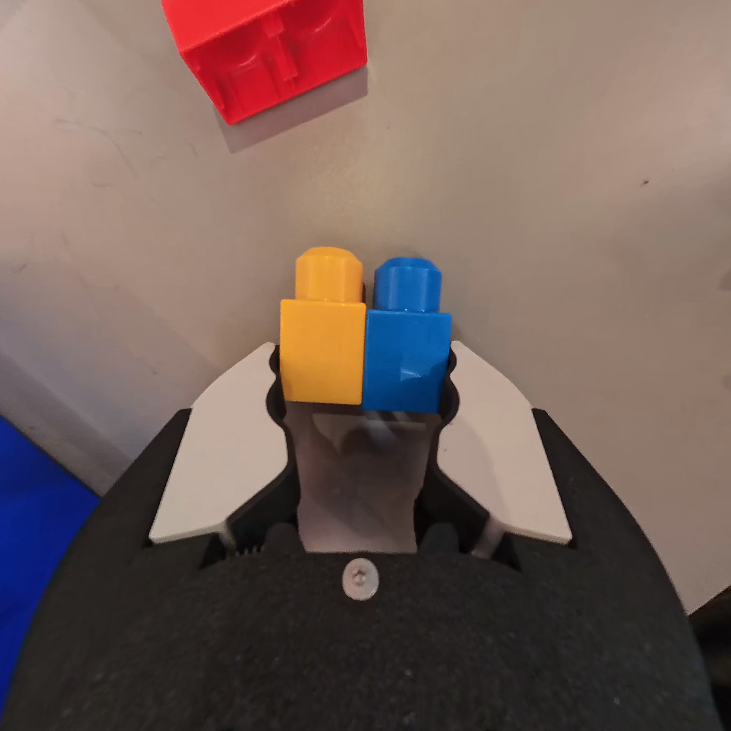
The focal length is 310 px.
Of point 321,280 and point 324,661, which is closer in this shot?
point 324,661

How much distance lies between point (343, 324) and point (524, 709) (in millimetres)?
98

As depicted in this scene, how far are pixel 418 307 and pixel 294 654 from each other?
0.327ft

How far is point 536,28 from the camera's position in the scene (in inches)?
4.91

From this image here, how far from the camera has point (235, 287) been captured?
14.2 cm

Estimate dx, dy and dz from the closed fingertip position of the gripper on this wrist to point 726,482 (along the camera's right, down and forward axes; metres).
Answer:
(0.177, 0.067, 0.007)

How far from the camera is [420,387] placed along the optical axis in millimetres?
116

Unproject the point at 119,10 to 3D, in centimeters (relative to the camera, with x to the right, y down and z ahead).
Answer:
(-10.2, -14.7, 12.7)

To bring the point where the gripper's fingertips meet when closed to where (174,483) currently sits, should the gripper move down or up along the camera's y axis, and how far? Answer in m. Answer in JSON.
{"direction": "down", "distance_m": 0.036}

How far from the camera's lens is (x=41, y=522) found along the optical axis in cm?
12.7

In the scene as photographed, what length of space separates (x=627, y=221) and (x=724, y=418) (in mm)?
105

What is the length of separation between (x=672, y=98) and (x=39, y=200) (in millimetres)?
276

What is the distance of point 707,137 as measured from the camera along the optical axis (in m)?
0.13

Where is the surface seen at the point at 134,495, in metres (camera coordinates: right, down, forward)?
(-0.049, 0.028, 0.065)

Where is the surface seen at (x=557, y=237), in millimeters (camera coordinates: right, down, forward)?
(85, -57, 136)

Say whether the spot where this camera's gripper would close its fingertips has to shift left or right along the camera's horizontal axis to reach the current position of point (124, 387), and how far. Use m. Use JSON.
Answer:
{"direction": "left", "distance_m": 0.117}

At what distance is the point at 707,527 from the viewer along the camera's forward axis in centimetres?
15.3

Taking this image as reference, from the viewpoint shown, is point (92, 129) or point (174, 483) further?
point (92, 129)

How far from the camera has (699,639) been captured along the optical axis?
0.726 feet

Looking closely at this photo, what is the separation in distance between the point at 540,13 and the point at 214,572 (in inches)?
8.40

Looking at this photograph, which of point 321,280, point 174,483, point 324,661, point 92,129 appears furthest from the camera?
point 92,129

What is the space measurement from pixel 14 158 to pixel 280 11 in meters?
0.13

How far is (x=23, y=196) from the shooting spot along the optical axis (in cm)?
13.8

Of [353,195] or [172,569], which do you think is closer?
[172,569]

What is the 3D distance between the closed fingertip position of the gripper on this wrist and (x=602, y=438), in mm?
124

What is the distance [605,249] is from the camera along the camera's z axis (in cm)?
13.6

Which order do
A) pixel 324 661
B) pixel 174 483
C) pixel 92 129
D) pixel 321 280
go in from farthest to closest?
pixel 92 129 > pixel 321 280 > pixel 174 483 > pixel 324 661
